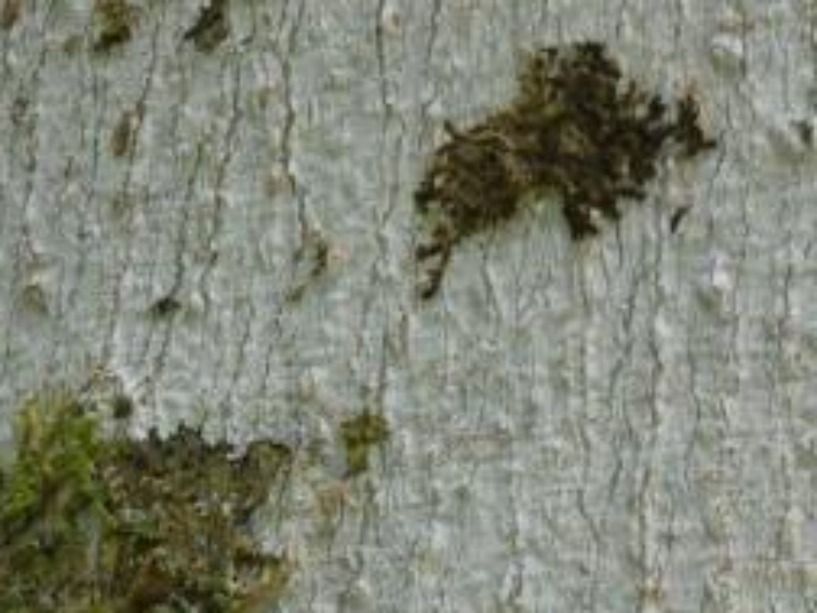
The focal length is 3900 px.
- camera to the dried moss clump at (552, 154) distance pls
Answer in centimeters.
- 41.5 cm
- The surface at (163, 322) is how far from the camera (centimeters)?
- 42.3 cm
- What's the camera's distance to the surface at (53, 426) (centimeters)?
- 42.5 cm
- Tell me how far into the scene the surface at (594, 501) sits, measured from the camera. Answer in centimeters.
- 40.5 cm
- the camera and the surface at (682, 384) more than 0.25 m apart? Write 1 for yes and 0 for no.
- 1
